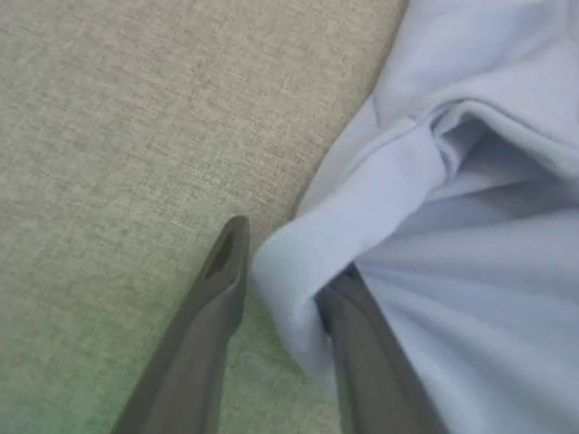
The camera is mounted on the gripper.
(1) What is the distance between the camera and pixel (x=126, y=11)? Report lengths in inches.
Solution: That's 4.6 inches.
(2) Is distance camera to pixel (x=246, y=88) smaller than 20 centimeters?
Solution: yes
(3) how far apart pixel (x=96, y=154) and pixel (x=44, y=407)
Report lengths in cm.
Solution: Around 6.9 centimeters.
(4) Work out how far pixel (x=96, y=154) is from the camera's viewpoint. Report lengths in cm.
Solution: Estimated at 10.2 centimeters.
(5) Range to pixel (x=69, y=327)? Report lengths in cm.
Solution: Pixel (x=69, y=327) sits about 9.1 centimeters away.
